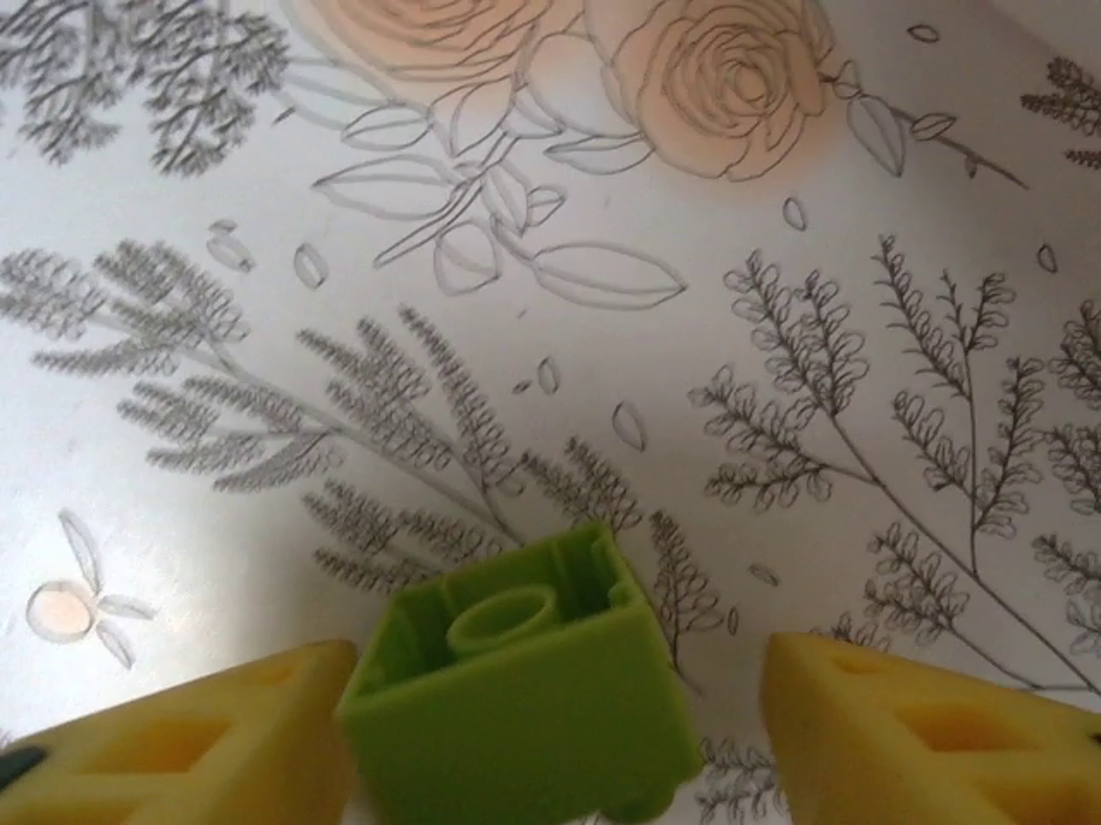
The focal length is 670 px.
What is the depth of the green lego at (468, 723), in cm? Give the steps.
Physical size ≈ 3.1 cm
Edges: (357, 762), (668, 654)
Apparent size = √((668 − 357)² + (762 − 654)²) = 329 px
Depth = focal length × physical size / apparent size = 670 × 3.1 / 329 = 6.3 cm
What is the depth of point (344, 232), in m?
0.09
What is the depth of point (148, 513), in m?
0.09
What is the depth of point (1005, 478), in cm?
9.7
